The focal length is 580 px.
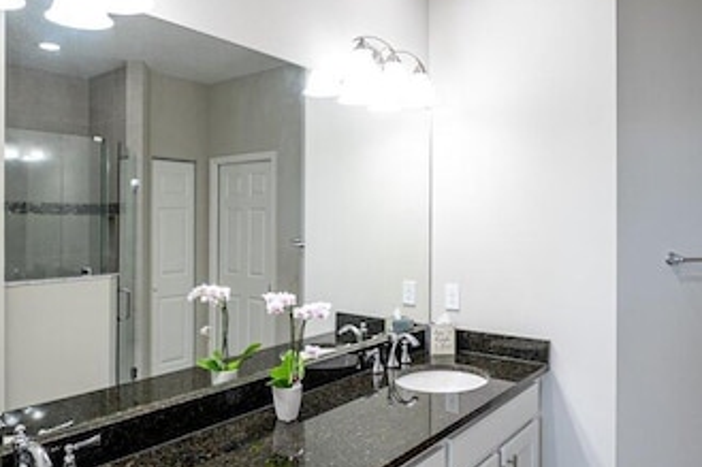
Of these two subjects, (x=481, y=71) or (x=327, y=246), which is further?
(x=481, y=71)

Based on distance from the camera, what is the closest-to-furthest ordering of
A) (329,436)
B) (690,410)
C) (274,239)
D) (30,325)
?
(30,325) < (329,436) < (274,239) < (690,410)

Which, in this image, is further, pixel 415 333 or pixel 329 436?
pixel 415 333

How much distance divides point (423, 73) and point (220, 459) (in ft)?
6.22

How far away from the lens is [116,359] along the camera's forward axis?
152cm

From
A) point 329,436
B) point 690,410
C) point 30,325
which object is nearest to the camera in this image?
point 30,325

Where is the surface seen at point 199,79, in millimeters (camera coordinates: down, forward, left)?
(-468, 1742, 464)

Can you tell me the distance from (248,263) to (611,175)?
147 centimetres

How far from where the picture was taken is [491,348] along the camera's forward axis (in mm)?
2654

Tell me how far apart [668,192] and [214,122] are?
180 cm

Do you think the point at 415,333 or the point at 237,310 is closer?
the point at 237,310

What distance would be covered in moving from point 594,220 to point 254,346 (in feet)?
4.75

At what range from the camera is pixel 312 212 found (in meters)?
2.20

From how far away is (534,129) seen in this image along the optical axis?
2.54 m

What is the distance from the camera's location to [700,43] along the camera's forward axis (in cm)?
239

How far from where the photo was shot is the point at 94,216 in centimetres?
145

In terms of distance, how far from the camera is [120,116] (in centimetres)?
152

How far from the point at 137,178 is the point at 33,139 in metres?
0.29

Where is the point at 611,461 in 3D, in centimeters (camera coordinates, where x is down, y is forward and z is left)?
(90, 237, -103)

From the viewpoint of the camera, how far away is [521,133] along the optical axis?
2.57 meters

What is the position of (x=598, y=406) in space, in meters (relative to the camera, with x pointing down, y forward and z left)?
(0.69, 2.39, -0.99)

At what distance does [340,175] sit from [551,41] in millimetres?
1079

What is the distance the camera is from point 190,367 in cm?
172
